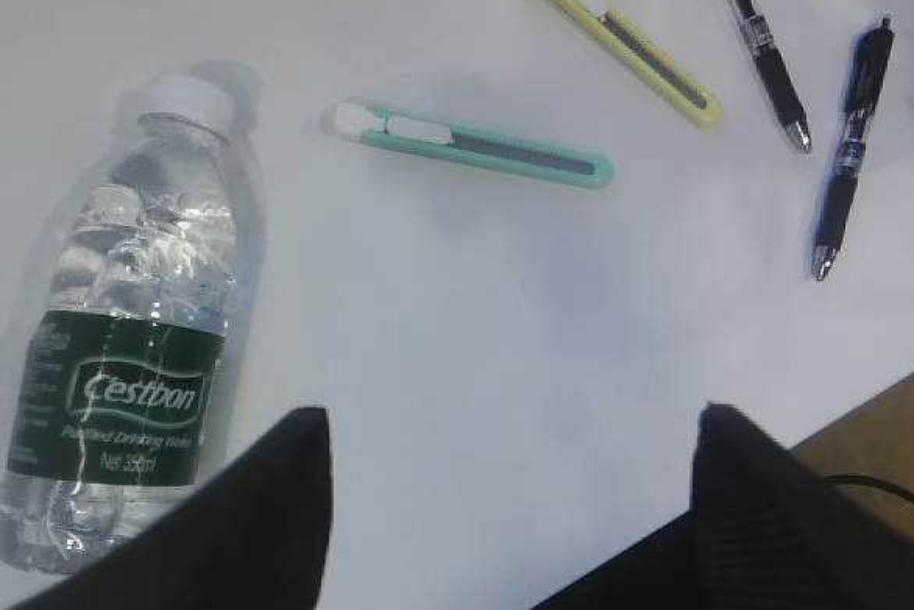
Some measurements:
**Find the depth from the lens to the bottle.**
25.7 cm

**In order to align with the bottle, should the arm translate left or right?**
left

